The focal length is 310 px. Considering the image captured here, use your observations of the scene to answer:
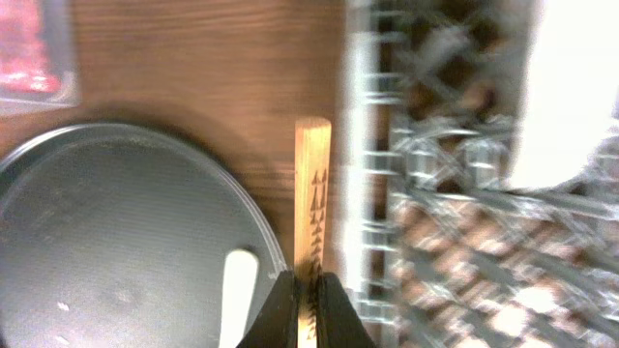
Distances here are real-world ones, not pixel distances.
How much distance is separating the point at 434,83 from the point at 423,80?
0.010 meters

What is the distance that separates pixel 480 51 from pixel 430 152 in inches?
3.75

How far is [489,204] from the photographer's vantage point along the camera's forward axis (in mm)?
270

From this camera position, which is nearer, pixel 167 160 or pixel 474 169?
pixel 474 169

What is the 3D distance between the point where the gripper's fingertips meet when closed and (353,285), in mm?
210

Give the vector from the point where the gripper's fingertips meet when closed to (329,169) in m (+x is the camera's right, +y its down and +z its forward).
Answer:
(0.021, -0.038, 0.200)

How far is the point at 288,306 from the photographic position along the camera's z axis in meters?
0.071

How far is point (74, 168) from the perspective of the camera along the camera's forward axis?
12.73 inches

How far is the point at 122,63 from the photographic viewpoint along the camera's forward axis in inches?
12.42

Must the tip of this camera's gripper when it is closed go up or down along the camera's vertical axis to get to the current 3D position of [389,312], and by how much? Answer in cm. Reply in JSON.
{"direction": "down", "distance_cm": 9.3}

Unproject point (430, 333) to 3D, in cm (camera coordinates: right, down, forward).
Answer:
(11.4, 14.6, 28.6)

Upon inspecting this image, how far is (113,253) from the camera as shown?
1.068ft

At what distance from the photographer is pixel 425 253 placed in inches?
11.29

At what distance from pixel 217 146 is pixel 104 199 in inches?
5.21

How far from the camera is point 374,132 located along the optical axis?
0.920 ft

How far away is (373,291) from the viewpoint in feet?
0.946

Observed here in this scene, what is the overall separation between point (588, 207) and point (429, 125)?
148 millimetres

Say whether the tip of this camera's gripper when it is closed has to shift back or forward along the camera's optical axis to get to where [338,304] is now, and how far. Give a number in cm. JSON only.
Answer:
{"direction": "back", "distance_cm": 2.4}

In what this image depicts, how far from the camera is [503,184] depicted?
26.6cm

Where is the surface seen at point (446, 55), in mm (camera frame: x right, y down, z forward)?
(121, -102, 270)

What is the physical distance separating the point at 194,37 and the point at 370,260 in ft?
0.892

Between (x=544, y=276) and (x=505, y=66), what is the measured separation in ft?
0.616

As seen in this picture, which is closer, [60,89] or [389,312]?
[389,312]

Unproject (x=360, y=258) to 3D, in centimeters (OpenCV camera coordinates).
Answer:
(4.9, 7.8, 28.7)

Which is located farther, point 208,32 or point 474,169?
point 208,32
